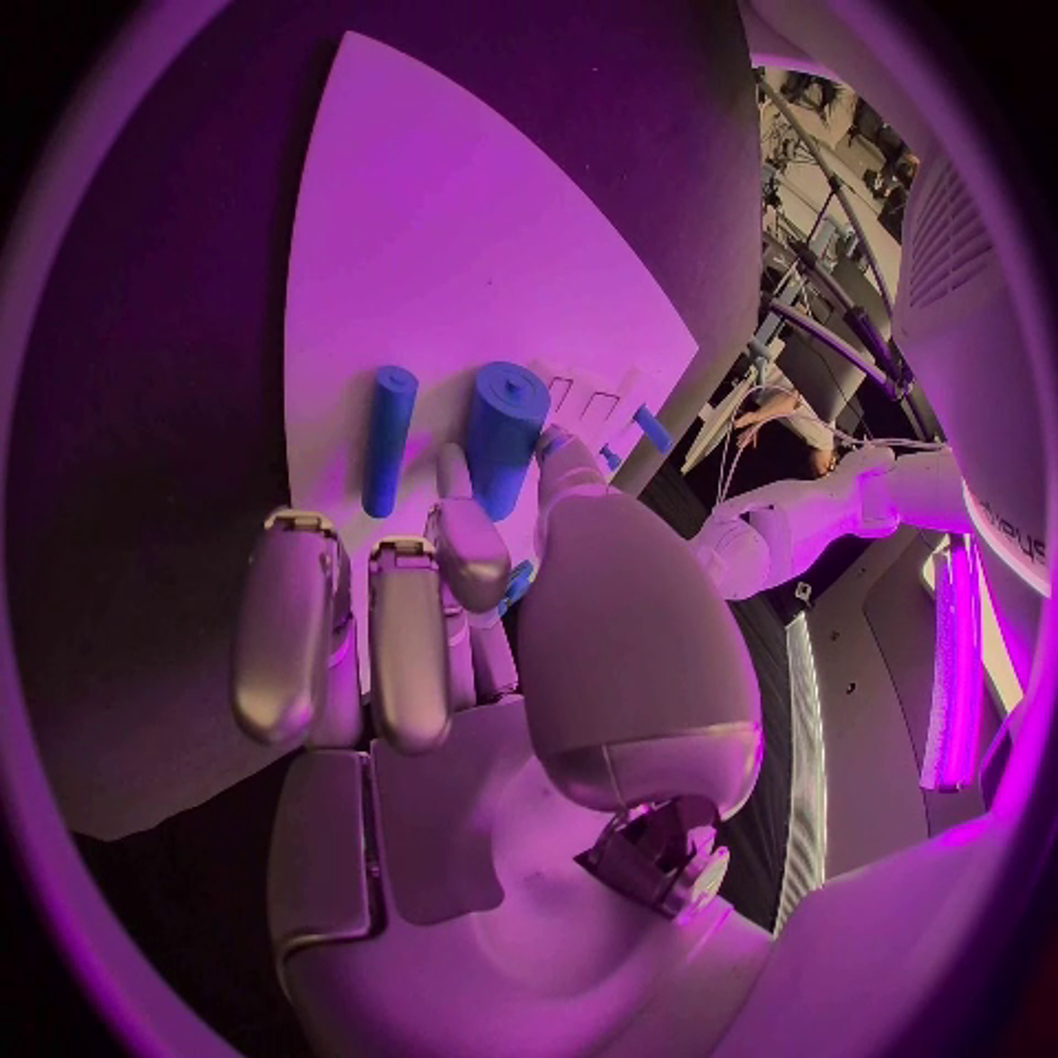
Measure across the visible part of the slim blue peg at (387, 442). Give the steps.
Physical size ≈ 4.9 cm
Edge pixels: (376, 517), (399, 366)
Apparent size = √((399 - 376)² + (517 - 366)²) = 153 px
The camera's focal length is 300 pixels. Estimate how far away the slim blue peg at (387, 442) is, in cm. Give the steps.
Distance = focal length · physical size / apparent size = 300 · 4.9 / 153 = 9.6 cm
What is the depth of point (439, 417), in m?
0.121
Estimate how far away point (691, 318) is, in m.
0.227
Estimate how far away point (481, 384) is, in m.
0.112
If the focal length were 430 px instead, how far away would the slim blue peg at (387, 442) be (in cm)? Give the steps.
Distance = focal length · physical size / apparent size = 430 · 4.9 / 153 = 13.8 cm
